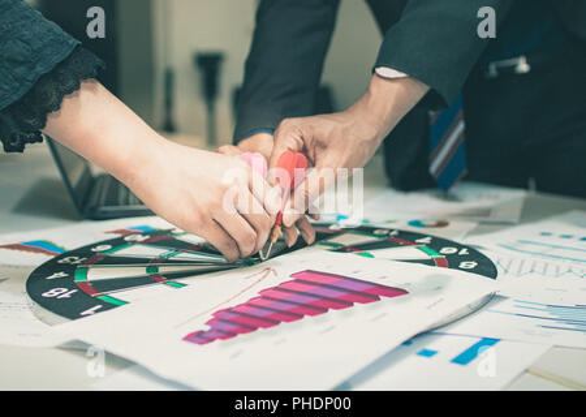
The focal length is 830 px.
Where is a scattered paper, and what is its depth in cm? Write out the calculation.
Position in the image: (281, 321)
Edges: (70, 336), (492, 289)
Apparent span = sqrt((492 - 70)**2 + (336 - 289)**2) = 425 px
Physical span ~ 33.0 cm
Distance from the camera = focal length * physical span / apparent span = 830 * 33.0 / 425 = 64.4 cm
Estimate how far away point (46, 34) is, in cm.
73.9
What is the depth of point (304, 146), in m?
0.92
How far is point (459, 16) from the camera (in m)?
0.89
